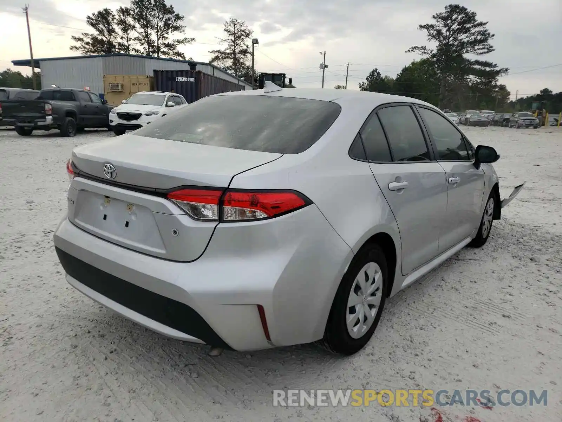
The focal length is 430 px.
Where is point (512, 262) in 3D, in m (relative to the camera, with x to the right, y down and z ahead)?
(2.33, 0.51, 4.31)

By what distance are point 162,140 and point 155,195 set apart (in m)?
0.64

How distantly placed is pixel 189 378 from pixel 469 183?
2.89 meters

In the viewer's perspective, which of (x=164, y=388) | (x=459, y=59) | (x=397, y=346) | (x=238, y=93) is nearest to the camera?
(x=164, y=388)

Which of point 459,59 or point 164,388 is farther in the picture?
point 459,59

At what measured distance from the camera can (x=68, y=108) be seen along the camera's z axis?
1504cm

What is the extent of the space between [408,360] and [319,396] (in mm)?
653

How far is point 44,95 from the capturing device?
630 inches

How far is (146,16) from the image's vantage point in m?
52.1

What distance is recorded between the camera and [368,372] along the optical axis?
98.2 inches

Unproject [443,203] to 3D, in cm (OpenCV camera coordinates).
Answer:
(127, -6, 334)

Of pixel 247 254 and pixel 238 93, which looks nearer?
pixel 247 254

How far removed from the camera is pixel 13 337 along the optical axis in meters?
2.71

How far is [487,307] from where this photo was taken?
3326mm

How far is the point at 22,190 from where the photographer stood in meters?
6.74

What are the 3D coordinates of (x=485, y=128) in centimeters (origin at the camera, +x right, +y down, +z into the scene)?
(1727, -692, 3612)

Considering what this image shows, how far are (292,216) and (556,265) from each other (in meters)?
3.49

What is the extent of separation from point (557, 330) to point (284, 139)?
2364mm

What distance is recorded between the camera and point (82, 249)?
2350mm

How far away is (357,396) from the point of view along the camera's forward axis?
7.56ft

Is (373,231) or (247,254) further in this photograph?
(373,231)

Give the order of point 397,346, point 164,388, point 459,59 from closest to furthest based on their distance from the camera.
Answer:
point 164,388, point 397,346, point 459,59

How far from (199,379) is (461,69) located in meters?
65.6
